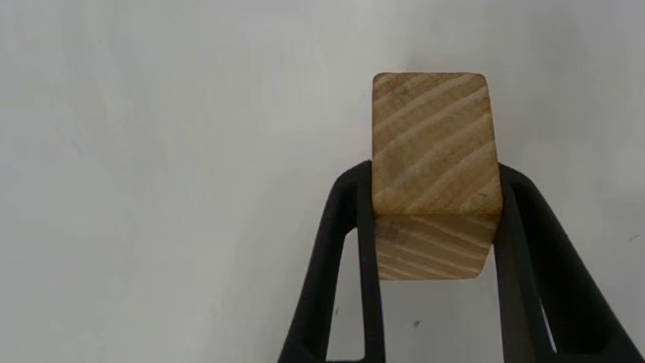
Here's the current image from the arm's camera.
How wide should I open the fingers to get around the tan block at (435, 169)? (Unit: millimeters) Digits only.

26

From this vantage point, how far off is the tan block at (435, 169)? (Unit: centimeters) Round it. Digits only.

12

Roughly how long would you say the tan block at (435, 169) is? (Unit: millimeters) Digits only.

48

